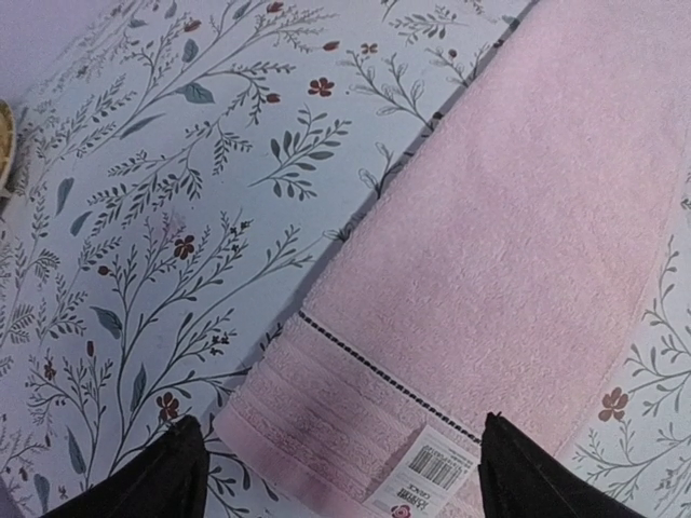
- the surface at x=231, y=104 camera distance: 22.2 cm
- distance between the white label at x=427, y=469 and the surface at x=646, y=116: 25.9 cm
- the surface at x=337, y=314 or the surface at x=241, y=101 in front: the surface at x=337, y=314
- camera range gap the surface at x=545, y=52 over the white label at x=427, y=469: 5.4 cm
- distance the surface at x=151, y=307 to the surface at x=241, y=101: 14.0 cm
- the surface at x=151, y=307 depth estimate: 19.0 cm
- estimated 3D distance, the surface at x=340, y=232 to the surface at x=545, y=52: 19.3 cm
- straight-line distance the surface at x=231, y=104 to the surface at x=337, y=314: 15.3 cm
